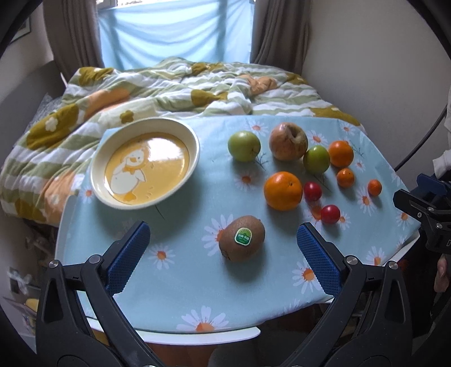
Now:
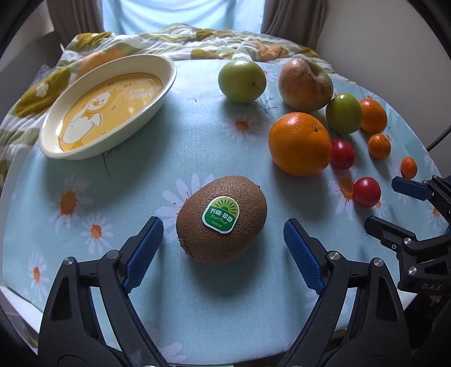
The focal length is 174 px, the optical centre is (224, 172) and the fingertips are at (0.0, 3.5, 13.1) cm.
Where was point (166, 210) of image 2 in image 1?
[208, 237]
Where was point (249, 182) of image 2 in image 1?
[255, 218]
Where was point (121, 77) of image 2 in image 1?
[147, 135]
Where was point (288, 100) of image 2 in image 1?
[275, 155]
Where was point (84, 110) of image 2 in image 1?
[124, 165]
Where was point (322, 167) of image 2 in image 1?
[297, 203]
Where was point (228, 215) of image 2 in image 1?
[246, 236]
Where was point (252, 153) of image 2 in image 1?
[255, 198]
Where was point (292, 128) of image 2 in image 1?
[277, 184]
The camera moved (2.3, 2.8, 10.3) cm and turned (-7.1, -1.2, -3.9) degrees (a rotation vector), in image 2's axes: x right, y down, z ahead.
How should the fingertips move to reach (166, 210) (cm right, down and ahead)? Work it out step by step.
Same point in image 1: (208, 237)
Lens distortion: small
With the camera's turn undone = (208, 237) rotated by (7.1, 1.2, 3.9) degrees = (209, 212)
Disparity in x = 209 - 166 = 43 px
Pixels from centre = 209 - 224 = -15 px
Depth = (focal length × move right - pixels from centre × move ahead) / disparity = (174 × 2.3 - (-15) × 10.3) / 43 = (400.2 - (-154.5)) / 43 = 554.7 / 43 = 12.9 cm
Right of the camera ≈ -4.5 cm
Down from the camera ≈ 3.0 cm
From the fingertips = (right, down, depth) - fingertips = (-4.5, 3.0, 12.9) - (0.0, 3.5, 13.1) = (-4.5, -0.5, -0.2) cm
Between the fingers? maybe
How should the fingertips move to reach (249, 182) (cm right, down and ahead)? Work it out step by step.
Same point in image 1: (255, 218)
Lens distortion: too large to triangulate
Estimated depth ≈ 11.5 cm
Right of the camera = (x - centre x) × depth / focal length = (249 - 224) × 11.5 / 174 = 1.7 cm
Down from the camera = (y - centre y) × depth / focal length = (182 - 172) × 11.5 / 174 = 0.7 cm
From the fingertips = (right, down, depth) - fingertips = (1.7, 0.7, 11.5) - (0.0, 3.5, 13.1) = (1.7, -2.8, -1.6) cm
Between the fingers? no
